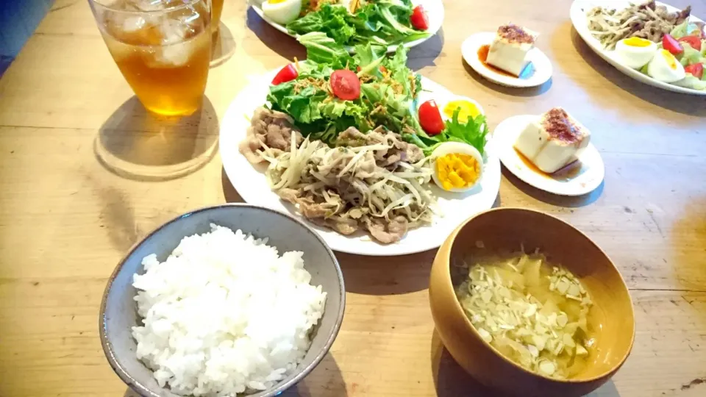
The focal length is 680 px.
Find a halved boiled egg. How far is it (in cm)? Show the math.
Location: (457, 166)
Edge pixels: (431, 156), (482, 176)
Size in pixels = √((482 - 431)² + (176 - 156)²) = 55 px
Actual size ≈ 4.6 cm
Distance from the camera = focal length · actual size / size in pixels = 680 · 4.6 / 55 = 56.9 cm
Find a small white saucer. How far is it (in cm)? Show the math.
Location: (543, 181)
Edge pixels: (493, 138), (598, 185)
Size in pixels = √((598 - 493)² + (185 - 138)²) = 115 px
Actual size ≈ 10.4 cm
Distance from the camera = focal length · actual size / size in pixels = 680 · 10.4 / 115 = 61.5 cm
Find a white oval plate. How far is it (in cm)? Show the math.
Location: (336, 240)
Edge pixels: (219, 143), (490, 207)
Size in pixels = √((490 - 219)² + (207 - 143)²) = 278 px
Actual size ≈ 22.5 cm
Distance from the camera = focal length · actual size / size in pixels = 680 · 22.5 / 278 = 55.0 cm
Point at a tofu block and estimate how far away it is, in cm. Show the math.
Location: (553, 140)
Edge pixels: (518, 151), (587, 130)
Size in pixels = √((587 - 518)² + (151 - 130)²) = 72 px
Actual size ≈ 6.5 cm
Distance from the camera = focal length · actual size / size in pixels = 680 · 6.5 / 72 = 61.4 cm
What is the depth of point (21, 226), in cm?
51.2
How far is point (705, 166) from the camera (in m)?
0.654
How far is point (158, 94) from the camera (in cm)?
58.1
